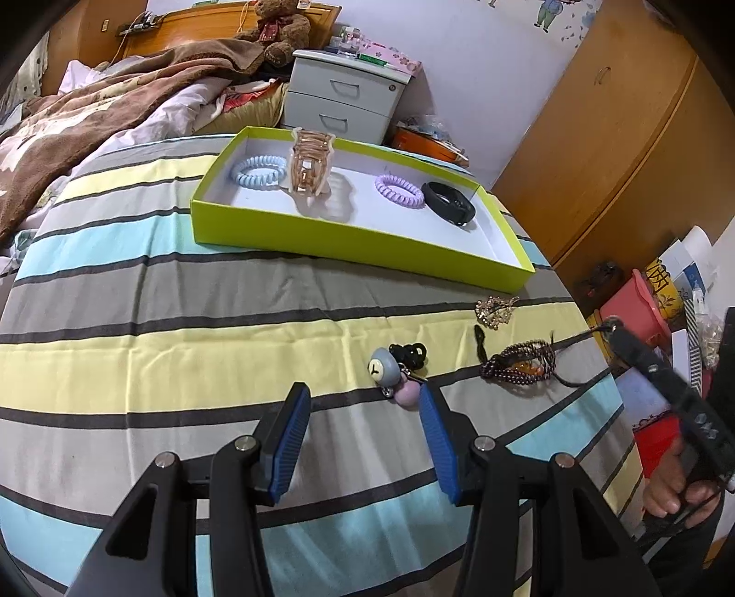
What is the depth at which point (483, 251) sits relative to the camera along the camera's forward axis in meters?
0.268

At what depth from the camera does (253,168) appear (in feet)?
0.751

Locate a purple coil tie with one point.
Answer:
(398, 191)

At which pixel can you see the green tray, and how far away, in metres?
(349, 241), 0.177 metres

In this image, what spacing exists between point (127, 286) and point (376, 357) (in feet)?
0.521

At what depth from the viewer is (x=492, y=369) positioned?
178 mm

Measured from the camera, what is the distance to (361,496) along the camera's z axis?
0.376ft

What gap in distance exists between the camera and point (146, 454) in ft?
0.294

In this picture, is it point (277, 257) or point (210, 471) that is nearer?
point (210, 471)

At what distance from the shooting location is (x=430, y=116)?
1.061m

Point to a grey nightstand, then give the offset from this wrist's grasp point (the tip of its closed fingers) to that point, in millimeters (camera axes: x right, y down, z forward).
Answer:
[345,92], offset (-61, -783, 597)

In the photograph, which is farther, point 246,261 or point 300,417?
point 246,261

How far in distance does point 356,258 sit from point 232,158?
152mm

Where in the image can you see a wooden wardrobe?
[611, 138]

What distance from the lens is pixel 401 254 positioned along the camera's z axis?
0.190 meters

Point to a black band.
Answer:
[448, 207]

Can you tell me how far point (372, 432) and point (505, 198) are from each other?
1323 mm

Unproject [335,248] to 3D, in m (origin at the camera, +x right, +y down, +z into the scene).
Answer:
(-0.018, -0.044, 0.182)

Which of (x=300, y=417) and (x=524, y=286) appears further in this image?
(x=524, y=286)

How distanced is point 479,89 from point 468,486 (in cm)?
150.1

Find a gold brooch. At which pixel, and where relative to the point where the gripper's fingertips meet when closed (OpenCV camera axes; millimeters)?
(495, 309), offset (112, -40, 90)

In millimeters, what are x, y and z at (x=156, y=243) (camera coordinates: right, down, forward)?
(-143, -50, 152)

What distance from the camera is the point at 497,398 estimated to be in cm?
17.2
